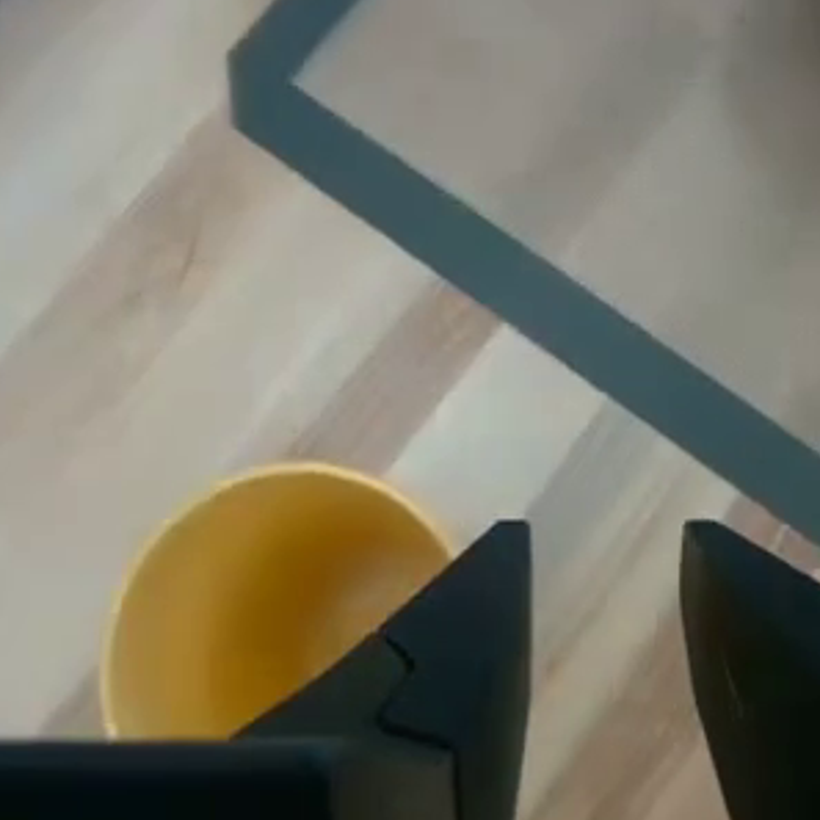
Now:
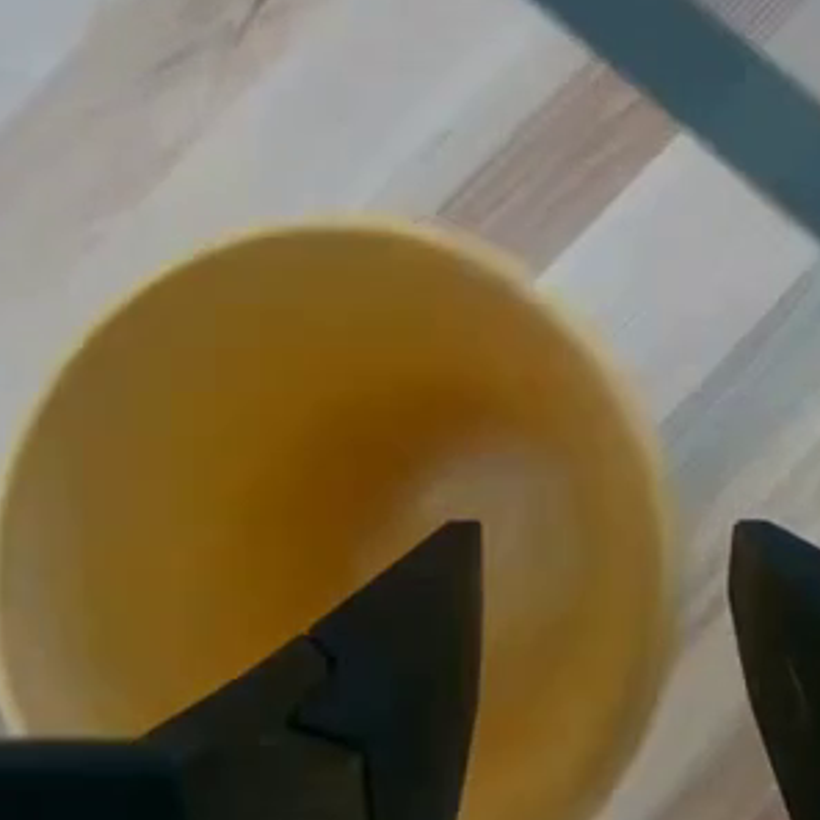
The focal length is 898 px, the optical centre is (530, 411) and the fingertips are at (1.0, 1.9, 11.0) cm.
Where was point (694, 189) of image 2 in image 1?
[513, 366]
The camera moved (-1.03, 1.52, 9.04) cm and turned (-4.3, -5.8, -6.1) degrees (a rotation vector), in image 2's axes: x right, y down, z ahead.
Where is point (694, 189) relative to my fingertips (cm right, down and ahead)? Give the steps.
Same point in image 1: (513, 366)
Lens distortion: small
Without the rotation = (513, 366) rotated by (4.3, 5.8, 6.1) degrees = (613, 301)
Disparity in y = 301 - 189 = 112 px
Pixels from centre = 301 - 411 = -110 px
Depth = (focal length × move down - pixels from centre × move ahead) / disparity = (898 × 1.52 - (-110) × 9.04) / 112 = (1364.96 - (-994.4)) / 112 = 2359.36 / 112 = 21.1 cm
Right of the camera = (x - centre x) × depth / focal length = (694 - 530) × 21.1 / 898 = 3.9 cm
Down from the camera = (y - centre y) × depth / focal length = (189 - 411) × 21.1 / 898 = -5.2 cm
Offset = (right, down, depth) - fingertips = (3.9, -5.2, 21.1) - (1.0, 1.9, 11.0) = (2.9, -7.1, 10.1) cm
If I closed now, would that point be between the fingertips? no
